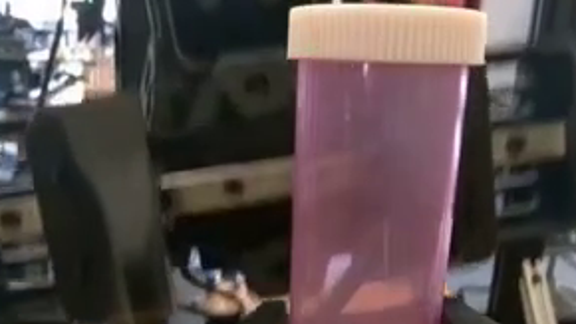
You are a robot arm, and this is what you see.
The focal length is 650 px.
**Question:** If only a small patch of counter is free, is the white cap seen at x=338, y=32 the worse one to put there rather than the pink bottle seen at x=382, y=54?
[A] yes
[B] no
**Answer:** [B] no

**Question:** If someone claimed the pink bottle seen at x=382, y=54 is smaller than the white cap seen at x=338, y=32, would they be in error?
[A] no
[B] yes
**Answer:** [B] yes

